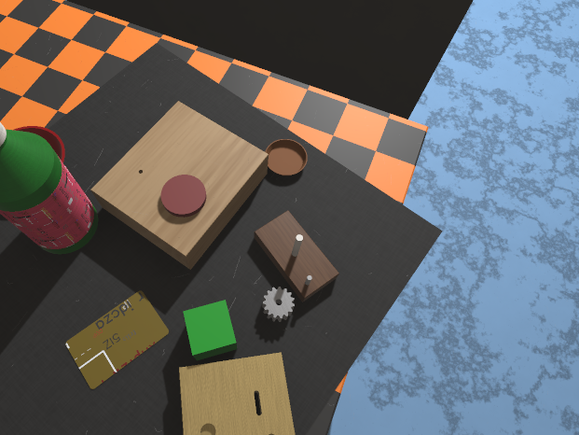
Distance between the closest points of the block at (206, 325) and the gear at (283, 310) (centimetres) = 3.4
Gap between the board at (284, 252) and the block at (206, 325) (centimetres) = 6.7
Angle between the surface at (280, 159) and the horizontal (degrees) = 0
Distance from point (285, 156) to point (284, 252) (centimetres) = 12.7
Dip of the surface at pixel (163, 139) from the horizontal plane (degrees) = 0
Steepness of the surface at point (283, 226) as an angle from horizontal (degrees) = 0
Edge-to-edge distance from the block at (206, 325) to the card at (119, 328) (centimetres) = 2.0
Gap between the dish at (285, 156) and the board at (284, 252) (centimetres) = 4.7
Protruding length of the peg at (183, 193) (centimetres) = 0.7
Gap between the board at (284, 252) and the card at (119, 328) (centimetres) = 12.5
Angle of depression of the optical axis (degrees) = 65
